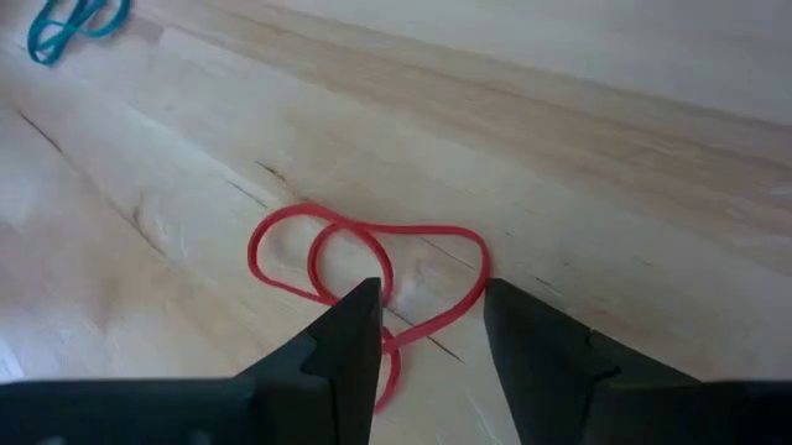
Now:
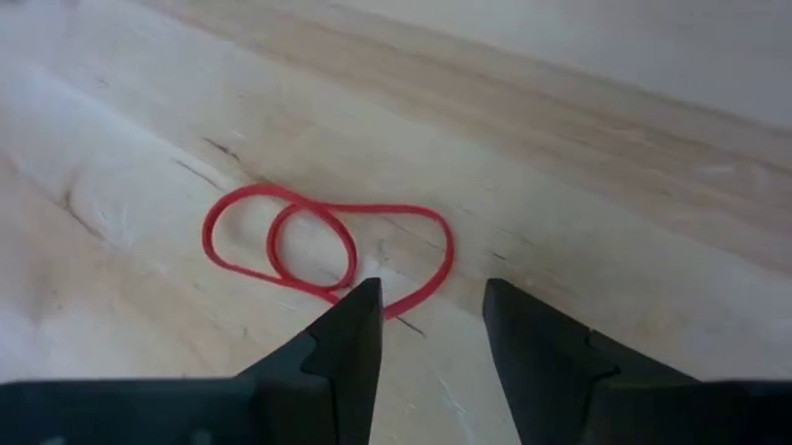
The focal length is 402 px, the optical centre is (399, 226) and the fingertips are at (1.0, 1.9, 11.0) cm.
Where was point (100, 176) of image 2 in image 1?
[164, 196]
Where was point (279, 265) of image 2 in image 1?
[318, 282]
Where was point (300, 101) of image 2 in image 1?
[345, 124]
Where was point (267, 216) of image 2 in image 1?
[310, 236]
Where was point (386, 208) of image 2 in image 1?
[425, 229]
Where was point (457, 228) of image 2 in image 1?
[494, 248]
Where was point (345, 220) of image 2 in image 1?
[384, 240]
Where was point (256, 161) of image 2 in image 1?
[302, 182]
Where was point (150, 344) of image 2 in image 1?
[198, 356]
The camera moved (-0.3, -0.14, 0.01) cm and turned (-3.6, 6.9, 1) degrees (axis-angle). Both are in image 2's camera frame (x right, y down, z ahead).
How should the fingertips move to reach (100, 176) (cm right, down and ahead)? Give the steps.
In image 1: (164, 196)
Lens distortion: small
With the camera's turn undone = (164, 196) rotated by (3.6, -6.9, -1) degrees = (91, 172)
Shift in x = 91 - 100 = -9 px, too small to triangulate
Depth by eye ≈ 15.5 cm
Right of the camera ≈ -11.7 cm
Down from the camera ≈ -2.0 cm
Offset = (right, down, depth) - fingertips = (-11.7, -2.0, 15.5) - (1.0, 1.9, 11.0) = (-12.7, -3.9, 4.5) cm
Between the fingers? no
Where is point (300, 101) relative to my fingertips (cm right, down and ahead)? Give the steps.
In image 1: (345, 124)
Lens distortion: small, but there's too little parallax to triangulate reliably
Depth by eye ≈ 13.4 cm
Right of the camera = (x - centre x) * depth / focal length = (300 - 399) * 13.4 / 402 = -3.3 cm
Down from the camera = (y - centre y) * depth / focal length = (101 - 226) * 13.4 / 402 = -4.2 cm
Offset = (right, down, depth) - fingertips = (-3.3, -4.2, 13.4) - (1.0, 1.9, 11.0) = (-4.3, -6.1, 2.4) cm
Between the fingers? no
